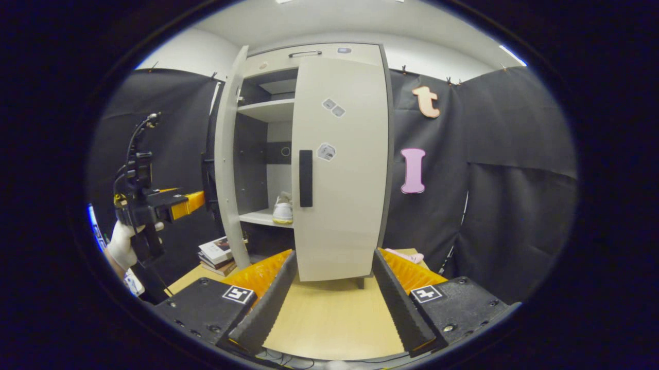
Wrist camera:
Operator: I'd like to know how much farther the tall pale-grey shoe cabinet at (x=313, y=153) is than pixel (x=413, y=300) from where the camera is.
Robot: 33.1cm.
Operator: Distance to the yellowish sole at (x=282, y=221) exceeds distance to pixel (x=358, y=136) by how much?
Robot: 10.4cm.
Operator: Which sits closer to the camera, pixel (x=263, y=153) or pixel (x=443, y=251), in this frame?
Robot: Pixel (x=263, y=153).
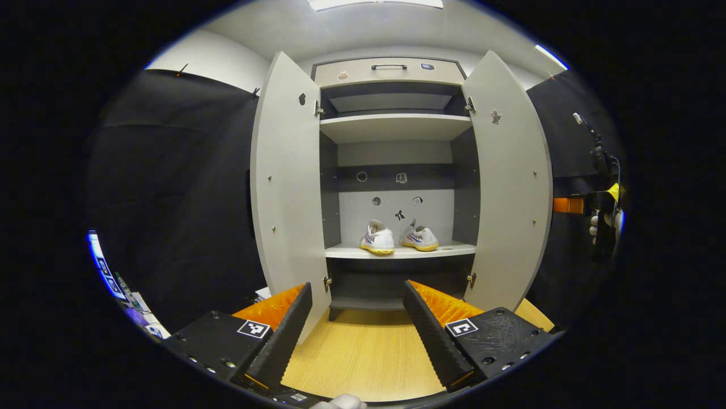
Operator: I'd like to know how much farther the shoe cabinet at (x=391, y=71) is than pixel (x=262, y=157) from where the camera is.
Robot: 16.5cm.
Operator: Which sits closer to the camera, pixel (x=374, y=330) or pixel (x=452, y=220), in this frame?
Robot: Pixel (x=374, y=330).
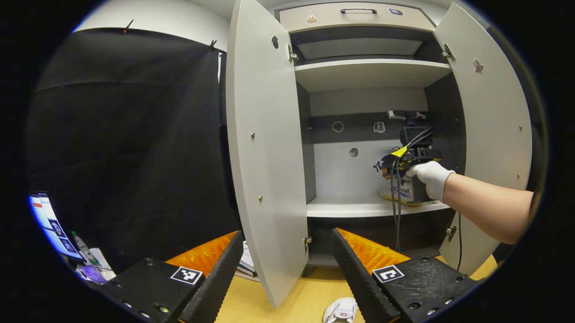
Operator: I'd like to know how much farther pixel (x=191, y=152) is than pixel (x=315, y=24) from where the camera is.
Robot: 48.8cm.
Operator: Which sits closer to the camera, pixel (x=166, y=227) or pixel (x=305, y=89), in this frame?
Robot: Pixel (x=305, y=89).
